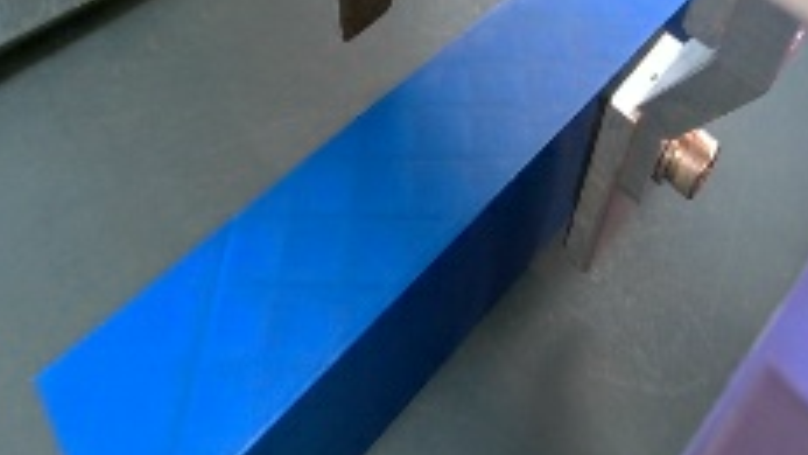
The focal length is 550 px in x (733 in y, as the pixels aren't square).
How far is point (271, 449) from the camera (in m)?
0.099
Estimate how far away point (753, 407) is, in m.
0.064
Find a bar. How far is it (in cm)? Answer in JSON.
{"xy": [379, 292], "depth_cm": 10.9}
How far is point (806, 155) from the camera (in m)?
0.176
